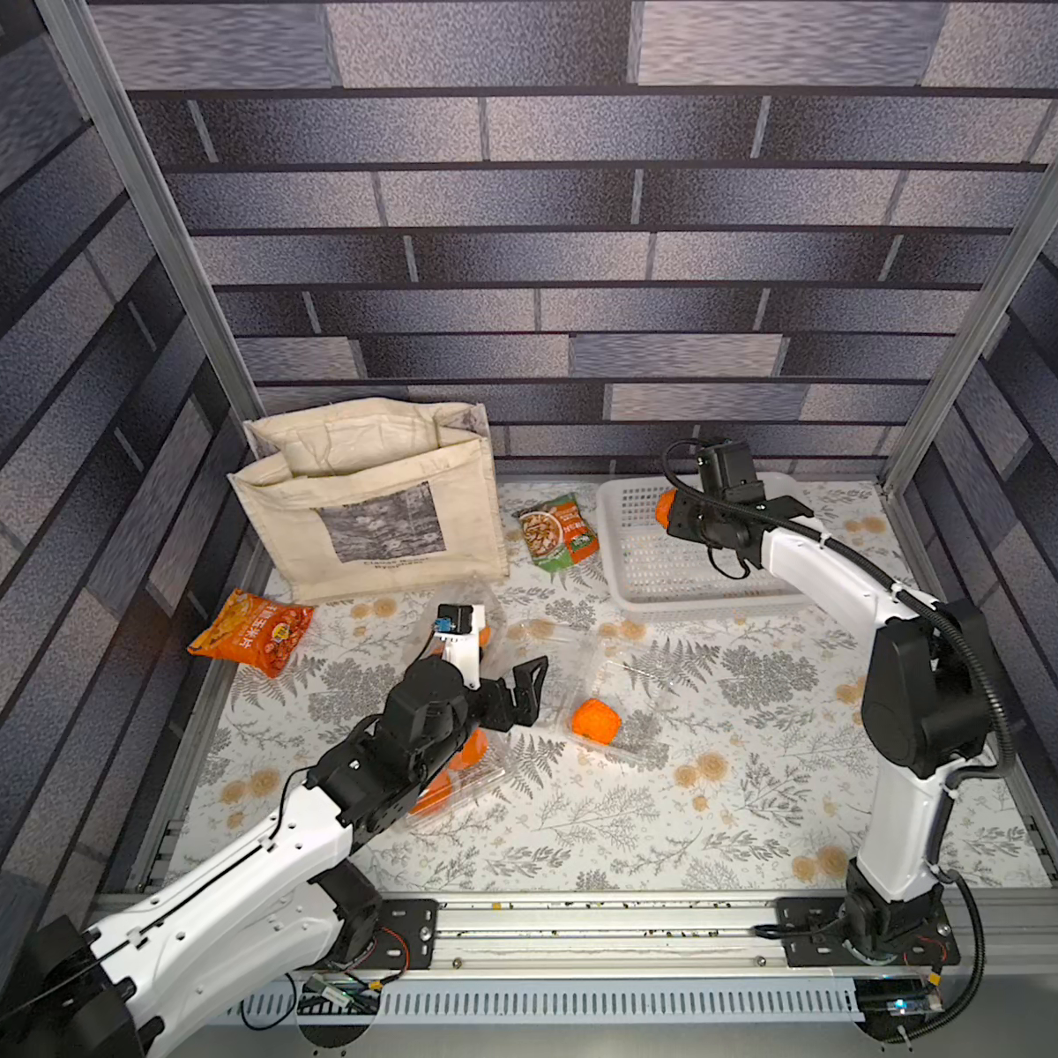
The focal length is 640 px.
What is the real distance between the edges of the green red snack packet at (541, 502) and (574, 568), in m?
0.140
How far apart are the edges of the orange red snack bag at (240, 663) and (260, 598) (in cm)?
10.6
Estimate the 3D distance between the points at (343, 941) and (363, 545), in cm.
52.6
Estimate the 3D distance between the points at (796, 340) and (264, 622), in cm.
96.6
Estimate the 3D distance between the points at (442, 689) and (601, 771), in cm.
38.3
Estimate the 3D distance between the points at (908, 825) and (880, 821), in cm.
3.9
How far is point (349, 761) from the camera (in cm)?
58.8
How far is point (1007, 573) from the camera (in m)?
0.963
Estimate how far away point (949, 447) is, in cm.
111.4
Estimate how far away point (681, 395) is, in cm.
113.9
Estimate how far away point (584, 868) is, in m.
0.807
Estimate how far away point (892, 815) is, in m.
0.600
